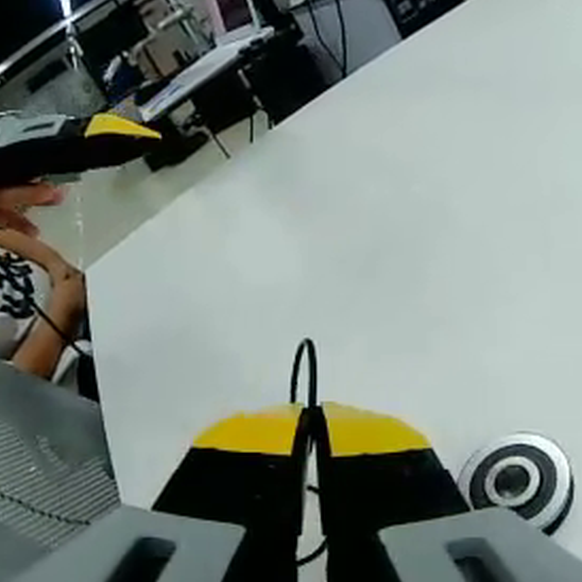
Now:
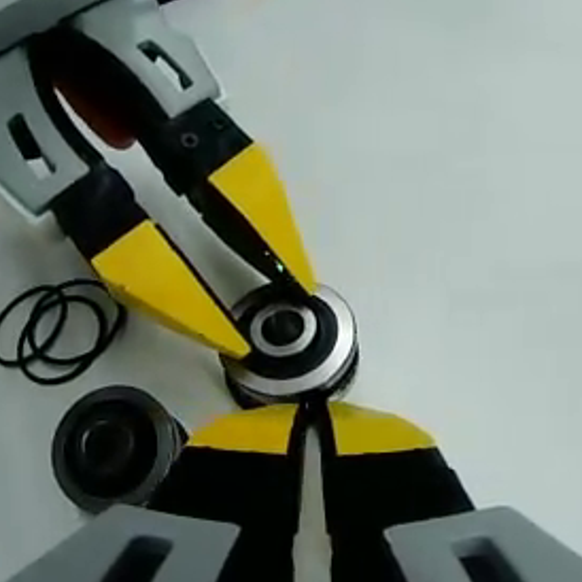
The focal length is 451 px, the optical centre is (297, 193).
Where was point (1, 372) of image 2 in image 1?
hidden
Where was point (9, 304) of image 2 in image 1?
hidden
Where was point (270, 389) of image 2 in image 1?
hidden
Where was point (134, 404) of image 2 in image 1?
hidden
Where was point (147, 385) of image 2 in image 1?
hidden
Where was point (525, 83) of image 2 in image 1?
out of view
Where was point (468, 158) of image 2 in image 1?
out of view
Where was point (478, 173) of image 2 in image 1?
out of view
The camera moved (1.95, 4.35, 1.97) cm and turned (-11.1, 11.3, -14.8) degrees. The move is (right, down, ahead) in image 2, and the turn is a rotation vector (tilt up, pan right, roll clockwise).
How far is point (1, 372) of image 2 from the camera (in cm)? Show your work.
Same point in image 1: hidden, so can't triangulate
Estimated depth ≈ 14.7 cm
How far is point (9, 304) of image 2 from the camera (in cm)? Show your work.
Same point in image 1: hidden, so can't triangulate
Estimated depth ≈ 17.5 cm
